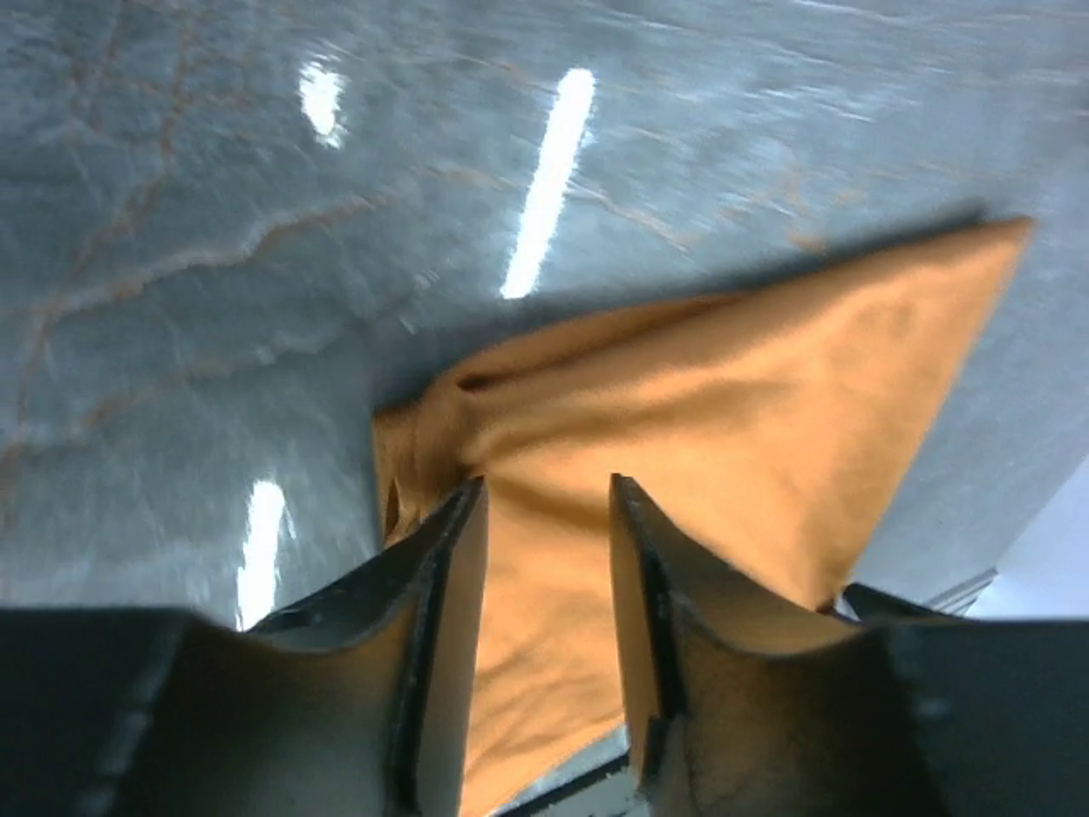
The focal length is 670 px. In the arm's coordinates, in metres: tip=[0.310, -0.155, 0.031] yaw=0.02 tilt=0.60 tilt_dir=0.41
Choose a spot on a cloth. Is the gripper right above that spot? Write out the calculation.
Cloth: at (769, 412)
Spot straight below the gripper: (506, 448)
Gap right in the picture ≈ 0.099 m
Gap up in the picture ≈ -0.032 m, after correcting for the viewing angle (in raw pixels, the point is above the landing spot)
Picture right, in the arm's axes = (cos(yaw), sin(yaw)) = (cos(0.02), sin(0.02)) = (1.000, 0.020)
Picture up, in the arm's axes = (-sin(yaw), cos(yaw)) = (-0.020, 1.000)
Move = gap right × picture right + gap up × picture up = 0.099 × (1.000, 0.020) + (-0.032) × (-0.020, 1.000) = (0.100, -0.030) m
Goal = tip + move = (0.310, -0.155) + (0.100, -0.030) = (0.410, -0.185) m
Distance to move = √(0.100² + (-0.030)²) = 0.104 m
Lined up (within 0.02 m)? 0.104 ≥ 0.02, so no
